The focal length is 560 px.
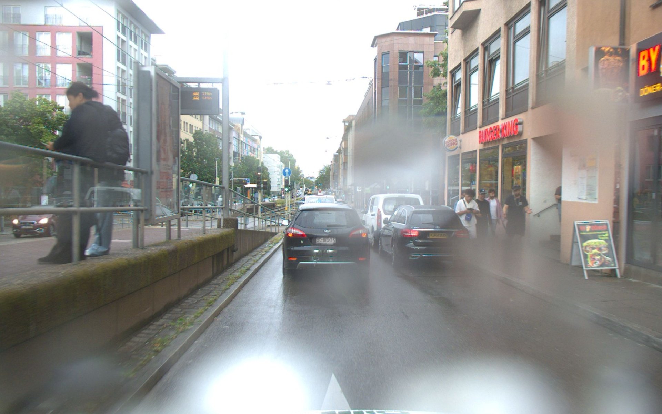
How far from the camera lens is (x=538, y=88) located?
48.6 feet

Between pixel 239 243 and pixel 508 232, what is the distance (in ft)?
22.3

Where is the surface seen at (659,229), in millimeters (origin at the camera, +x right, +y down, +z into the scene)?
(6079, 460, 10463)

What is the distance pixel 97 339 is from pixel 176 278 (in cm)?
272

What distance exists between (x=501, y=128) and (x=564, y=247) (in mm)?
5150

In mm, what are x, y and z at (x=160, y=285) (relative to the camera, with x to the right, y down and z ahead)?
(-2155, 959, 6824)

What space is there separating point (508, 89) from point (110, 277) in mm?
14925

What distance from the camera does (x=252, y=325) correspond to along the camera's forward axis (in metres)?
7.02

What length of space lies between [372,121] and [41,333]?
197 feet

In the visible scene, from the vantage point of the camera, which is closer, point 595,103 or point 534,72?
point 595,103

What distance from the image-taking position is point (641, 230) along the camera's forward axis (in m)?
10.4

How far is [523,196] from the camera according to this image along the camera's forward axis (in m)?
14.3

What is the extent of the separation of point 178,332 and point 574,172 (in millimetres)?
9671

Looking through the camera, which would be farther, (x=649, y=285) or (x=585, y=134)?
(x=585, y=134)

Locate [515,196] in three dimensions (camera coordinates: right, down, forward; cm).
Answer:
(462, -17, 1433)

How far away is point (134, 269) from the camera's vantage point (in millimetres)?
5441

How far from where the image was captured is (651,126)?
9.58 meters

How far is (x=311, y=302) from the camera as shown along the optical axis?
8.63m

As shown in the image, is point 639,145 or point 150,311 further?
point 639,145

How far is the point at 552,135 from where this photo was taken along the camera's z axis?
14293 mm

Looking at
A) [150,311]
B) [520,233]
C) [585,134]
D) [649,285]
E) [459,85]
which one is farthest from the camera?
[459,85]

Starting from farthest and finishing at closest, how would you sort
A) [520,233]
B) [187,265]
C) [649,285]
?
[520,233]
[649,285]
[187,265]

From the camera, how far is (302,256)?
1056 centimetres
